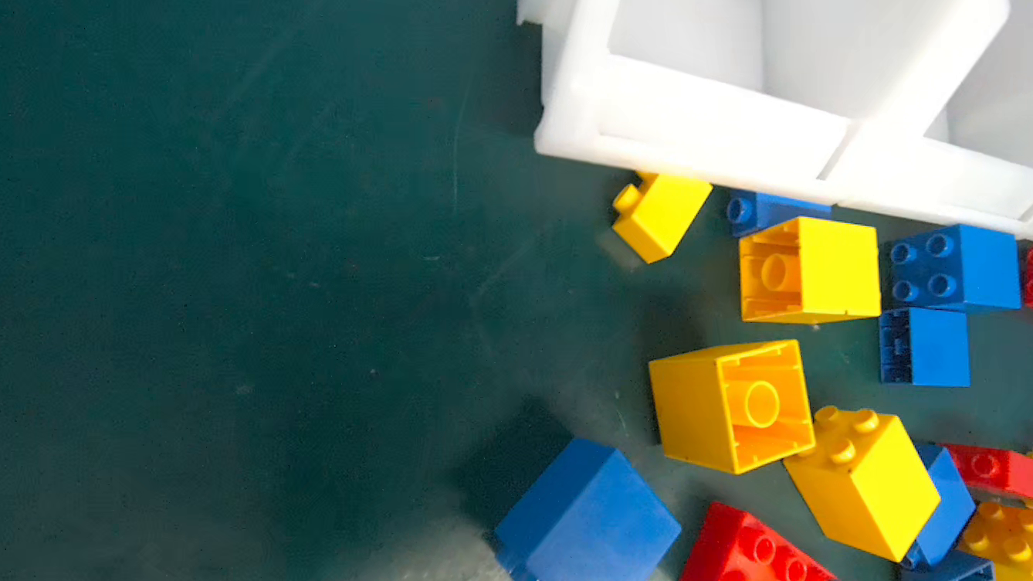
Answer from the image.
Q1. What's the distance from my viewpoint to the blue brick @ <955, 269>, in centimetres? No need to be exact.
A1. approximately 21 centimetres

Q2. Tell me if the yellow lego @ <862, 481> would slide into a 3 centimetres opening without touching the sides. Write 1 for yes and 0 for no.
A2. 0

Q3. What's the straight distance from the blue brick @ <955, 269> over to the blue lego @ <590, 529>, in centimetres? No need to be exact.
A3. approximately 18 centimetres

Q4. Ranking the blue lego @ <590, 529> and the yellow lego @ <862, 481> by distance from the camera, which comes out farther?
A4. the yellow lego

